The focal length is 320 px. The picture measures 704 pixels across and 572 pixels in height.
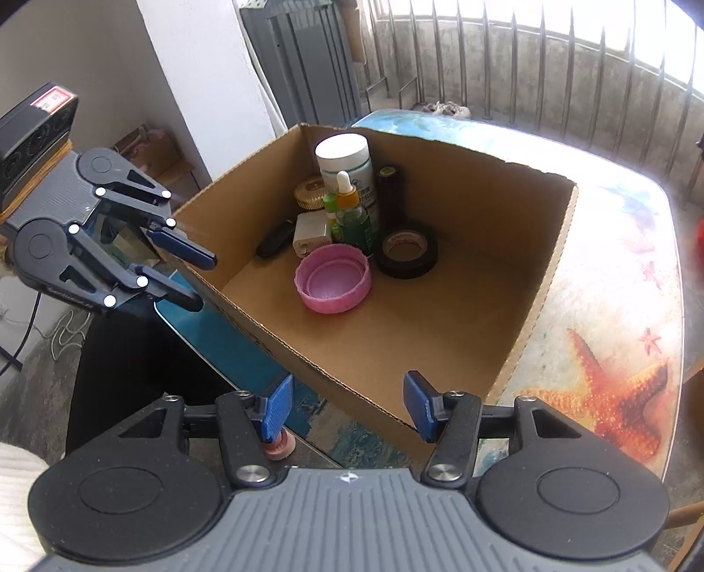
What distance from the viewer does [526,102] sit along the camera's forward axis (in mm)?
1197

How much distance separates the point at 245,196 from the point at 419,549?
13.47 inches

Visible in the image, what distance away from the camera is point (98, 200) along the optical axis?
0.476ft

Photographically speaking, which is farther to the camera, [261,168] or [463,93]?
[463,93]

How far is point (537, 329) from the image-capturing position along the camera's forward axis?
24.7cm

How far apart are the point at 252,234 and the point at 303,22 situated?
1.09m

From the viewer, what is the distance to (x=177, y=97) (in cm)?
71.3

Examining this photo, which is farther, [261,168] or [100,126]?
[100,126]

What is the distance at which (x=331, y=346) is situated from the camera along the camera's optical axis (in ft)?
0.94

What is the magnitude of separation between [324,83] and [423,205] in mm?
1139

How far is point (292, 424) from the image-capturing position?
0.813 feet

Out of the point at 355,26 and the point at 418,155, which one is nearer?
the point at 418,155

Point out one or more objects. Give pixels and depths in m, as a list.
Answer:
- metal railing (541, 73): 1.022 m
- white charger (310, 233): 0.333 m
- black tape roll (407, 249): 0.322 m
- open cardboard box (440, 352): 0.259 m
- pink lid (333, 278): 0.322 m
- dropper bottle (348, 207): 0.291 m

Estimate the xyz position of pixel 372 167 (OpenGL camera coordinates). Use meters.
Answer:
(0.023, 0.130, -0.305)

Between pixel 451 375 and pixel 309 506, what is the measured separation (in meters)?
0.22

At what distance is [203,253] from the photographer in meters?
0.20

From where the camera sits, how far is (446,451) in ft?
0.20

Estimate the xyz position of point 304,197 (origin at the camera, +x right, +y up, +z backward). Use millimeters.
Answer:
(-51, 115, -356)
